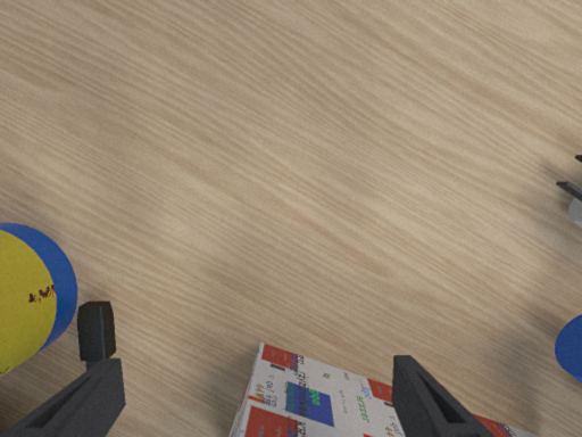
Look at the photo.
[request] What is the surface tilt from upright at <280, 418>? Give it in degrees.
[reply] 0 degrees.
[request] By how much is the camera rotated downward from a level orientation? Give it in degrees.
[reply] 84 degrees.
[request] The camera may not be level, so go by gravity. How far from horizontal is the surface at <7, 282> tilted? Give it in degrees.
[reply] 90 degrees.
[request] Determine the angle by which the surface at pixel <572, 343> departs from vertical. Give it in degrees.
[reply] 0 degrees.
